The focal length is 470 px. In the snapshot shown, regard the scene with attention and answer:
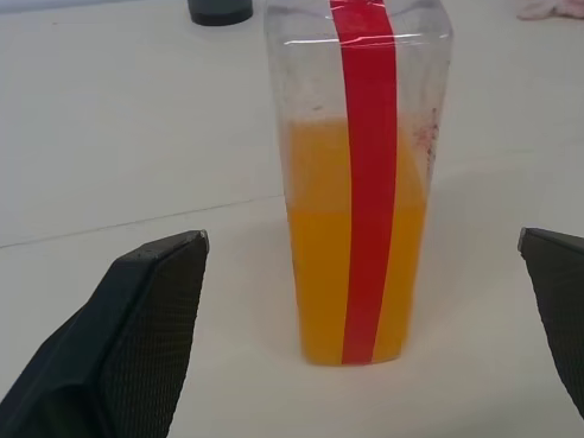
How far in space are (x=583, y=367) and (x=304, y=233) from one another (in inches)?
3.10

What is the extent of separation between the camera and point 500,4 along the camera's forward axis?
1.464 feet

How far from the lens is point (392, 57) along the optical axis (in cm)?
10.5

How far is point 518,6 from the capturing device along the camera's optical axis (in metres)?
0.441

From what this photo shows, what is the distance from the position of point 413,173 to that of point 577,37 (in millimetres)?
367

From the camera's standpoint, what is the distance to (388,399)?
164 mm

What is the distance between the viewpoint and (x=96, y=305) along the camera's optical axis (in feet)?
0.225

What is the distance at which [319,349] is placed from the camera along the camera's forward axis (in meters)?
0.170

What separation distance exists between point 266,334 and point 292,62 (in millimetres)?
114

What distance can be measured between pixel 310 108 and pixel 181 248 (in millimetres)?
48

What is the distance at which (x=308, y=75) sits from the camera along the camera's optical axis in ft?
0.357

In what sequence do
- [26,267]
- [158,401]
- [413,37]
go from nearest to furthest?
[158,401] → [413,37] → [26,267]

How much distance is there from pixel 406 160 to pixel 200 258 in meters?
0.058

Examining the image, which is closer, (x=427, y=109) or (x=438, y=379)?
(x=427, y=109)

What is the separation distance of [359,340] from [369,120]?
8.5 centimetres

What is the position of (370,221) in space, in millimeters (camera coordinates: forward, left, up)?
(132, -23, -1)

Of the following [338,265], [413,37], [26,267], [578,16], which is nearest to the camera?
[413,37]

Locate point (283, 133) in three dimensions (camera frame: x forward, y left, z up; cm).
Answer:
(12.2, 0.2, 2.2)

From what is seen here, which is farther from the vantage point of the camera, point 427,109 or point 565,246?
point 427,109

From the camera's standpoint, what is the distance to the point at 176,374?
8.4cm

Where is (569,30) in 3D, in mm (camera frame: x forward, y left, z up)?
(392, -249, 170)

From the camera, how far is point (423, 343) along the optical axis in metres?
0.178

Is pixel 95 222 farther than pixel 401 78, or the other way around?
pixel 95 222
